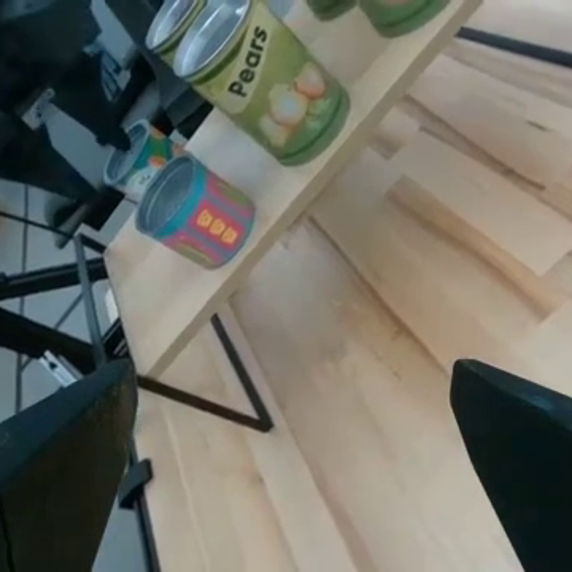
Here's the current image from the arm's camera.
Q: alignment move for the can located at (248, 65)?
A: Shift it 1.4 centimeters left and 7.2 centimeters up.
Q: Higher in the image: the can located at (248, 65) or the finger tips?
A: In the image, the can located at (248, 65) appears higher than the finger tips.
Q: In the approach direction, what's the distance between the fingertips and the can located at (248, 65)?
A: I'd say 23.2 centimeters.
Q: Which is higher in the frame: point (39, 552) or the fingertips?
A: In the frame, the fingertips appear higher than point (39, 552).
